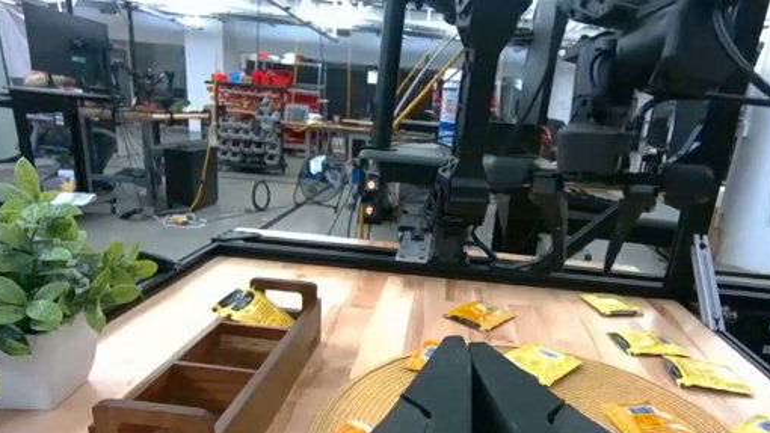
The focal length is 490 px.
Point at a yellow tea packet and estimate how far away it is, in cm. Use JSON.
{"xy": [547, 362], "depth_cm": 54.8}
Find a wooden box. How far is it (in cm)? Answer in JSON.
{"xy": [194, 415], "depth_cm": 29.8}
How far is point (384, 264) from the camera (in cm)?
79.7
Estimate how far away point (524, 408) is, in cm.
7.3
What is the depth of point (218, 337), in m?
0.444
